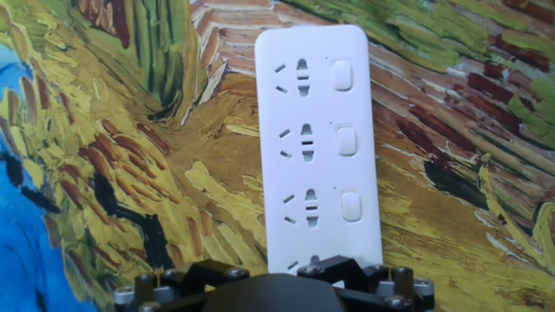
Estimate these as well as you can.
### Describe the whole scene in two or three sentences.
A power strip with a column of sockets and a switch beside each one lies on a surface covered with a painterly pattern of thick brushstrokes in yellow, brown, green and blue. Dark gripper parts show along the bottom edge and hide the lower end of the strip.

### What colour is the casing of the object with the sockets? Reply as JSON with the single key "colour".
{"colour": "white"}

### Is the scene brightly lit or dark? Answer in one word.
Bright

### What's the camera's distance to pixel <153, 89>? Answer in cm. Reply in plain English.
I'd estimate 27.4 centimetres.

### Would you say the power strip at <313, 148> sits under 13 centimetres away from the camera? Answer yes or no.
No.

